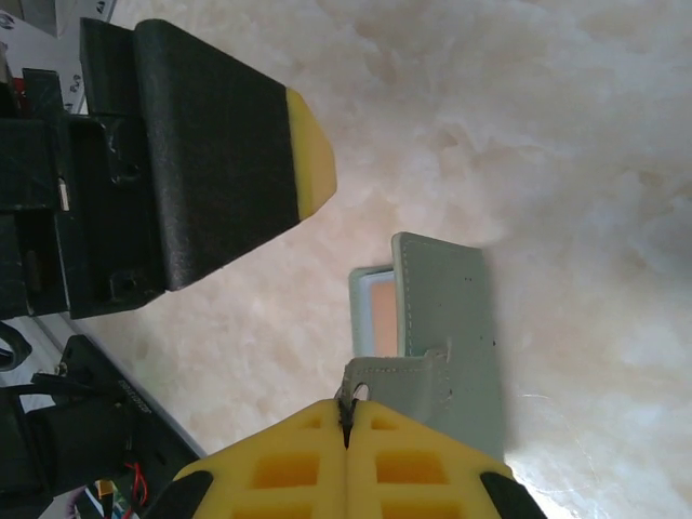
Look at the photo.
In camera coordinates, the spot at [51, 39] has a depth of 435 millimeters.
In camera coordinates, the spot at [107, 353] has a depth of 370 millimeters.
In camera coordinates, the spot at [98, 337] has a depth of 378 millimeters.
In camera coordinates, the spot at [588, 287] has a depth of 194 millimeters.
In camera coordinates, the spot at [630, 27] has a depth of 192 millimeters.
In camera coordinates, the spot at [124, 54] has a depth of 93 millimeters.
